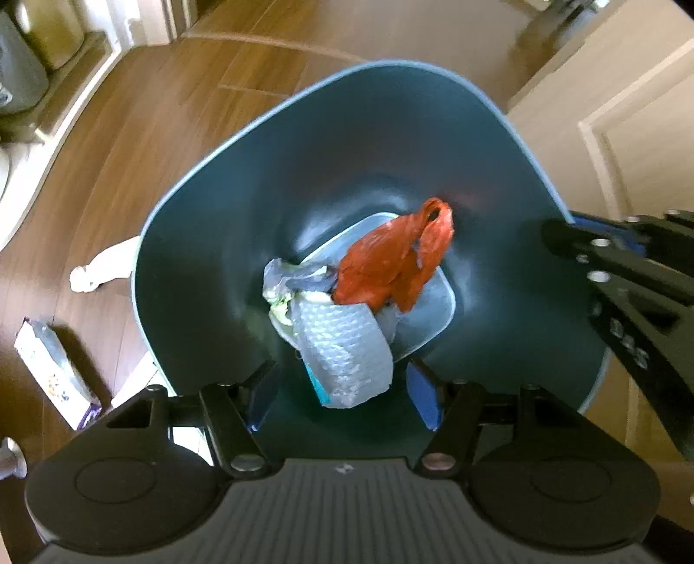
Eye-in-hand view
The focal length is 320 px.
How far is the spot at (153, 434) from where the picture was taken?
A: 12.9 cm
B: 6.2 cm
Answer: B
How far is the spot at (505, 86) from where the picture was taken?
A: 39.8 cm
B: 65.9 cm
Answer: B
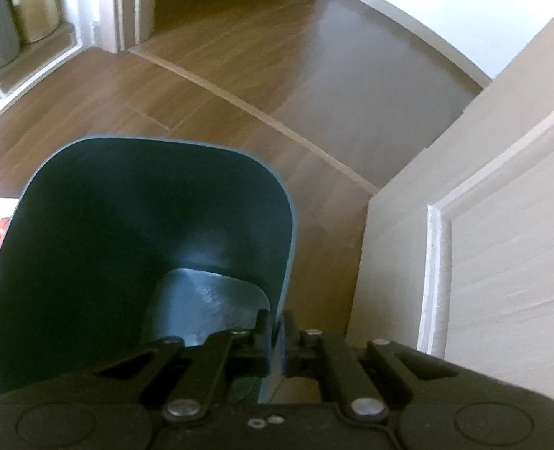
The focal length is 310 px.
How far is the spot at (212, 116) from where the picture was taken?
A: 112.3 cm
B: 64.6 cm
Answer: B
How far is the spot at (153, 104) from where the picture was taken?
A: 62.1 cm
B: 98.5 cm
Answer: A
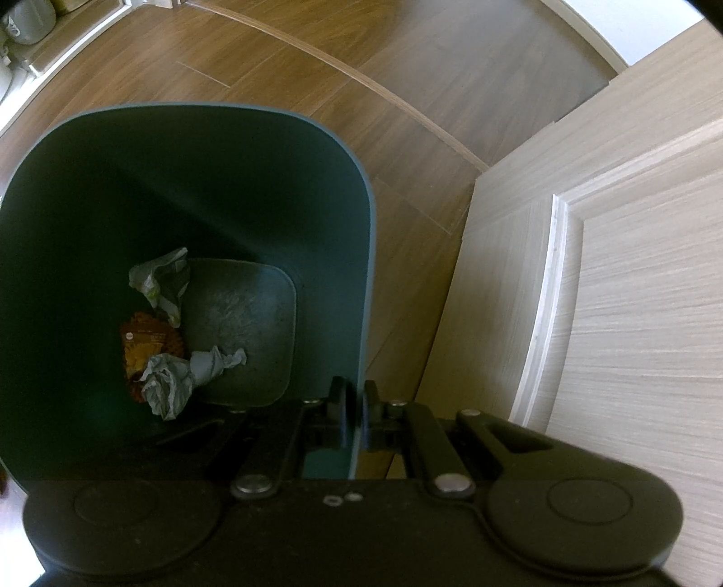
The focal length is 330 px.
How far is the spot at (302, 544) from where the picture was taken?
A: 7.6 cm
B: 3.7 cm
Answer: B
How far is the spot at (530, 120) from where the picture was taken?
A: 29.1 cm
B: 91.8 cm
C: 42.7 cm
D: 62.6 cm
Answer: D
